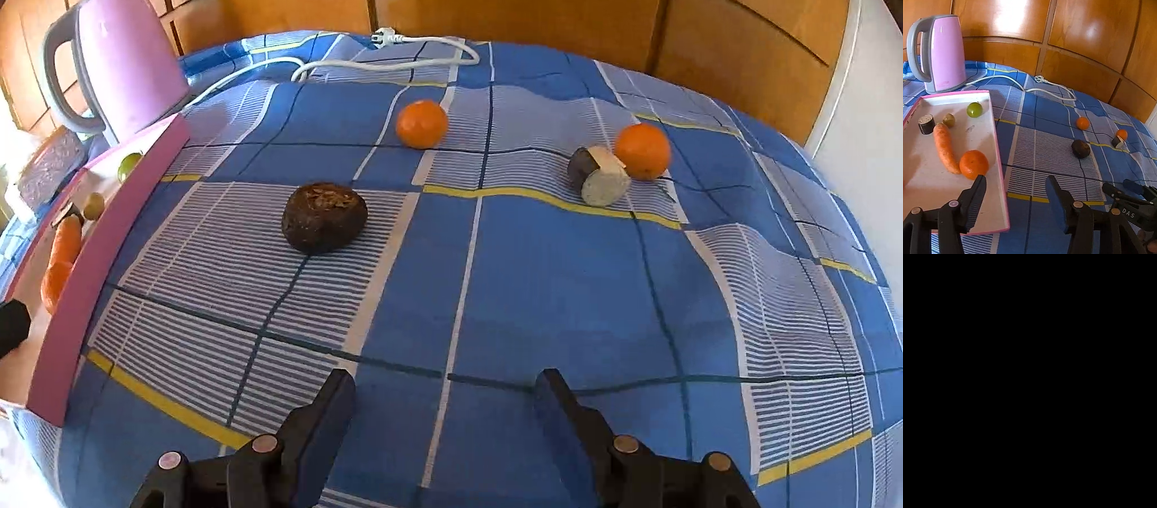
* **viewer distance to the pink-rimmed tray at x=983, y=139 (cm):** 22
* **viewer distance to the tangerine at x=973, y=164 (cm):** 14
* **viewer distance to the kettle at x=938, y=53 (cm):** 25
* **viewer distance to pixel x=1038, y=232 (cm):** 13
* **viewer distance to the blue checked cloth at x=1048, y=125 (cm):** 31
